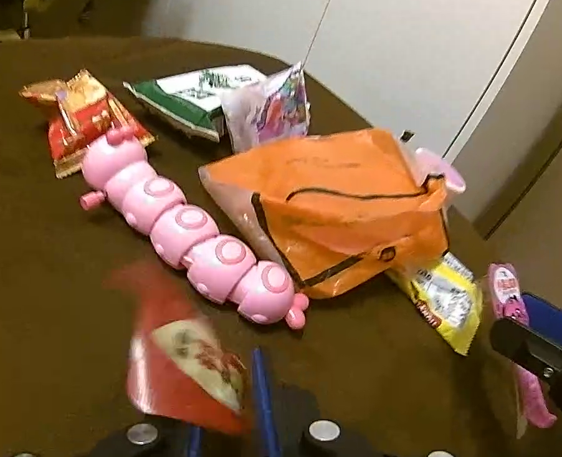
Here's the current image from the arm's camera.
**Question:** Find the depth of the pink caterpillar toy at 194,232. Answer in a sentence.
**Answer:** The camera is separated from the pink caterpillar toy at 194,232 by 17.5 cm.

**Question:** How far away does the small red wrapper at 81,120 sit from the point where this was shot? Answer in a sentence.
**Answer:** The photo places the small red wrapper at 81,120 at a depth of 20.4 cm.

**Question:** Give me the range from the camera to the orange bag at 343,207. Answer in a sentence.
**Answer:** The distance between the lens and the orange bag at 343,207 is 20.1 cm.

**Question:** Find the distance between the point at 9,258 and the camera. Answer in a sentence.
**Answer:** The estimated depth of the point at 9,258 from the camera is 14.5 cm.

**Question:** How far does the camera sit from the green packet at 200,98? Answer in a sentence.
**Answer:** The green packet at 200,98 lies at roughly 26.2 cm from the camera.

**Question:** how far is it the green packet at 200,98 to the small red wrapper at 81,120
Answer in a sentence.
**Answer:** Between the green packet at 200,98 and the small red wrapper at 81,120, the distance is 8.9 cm.

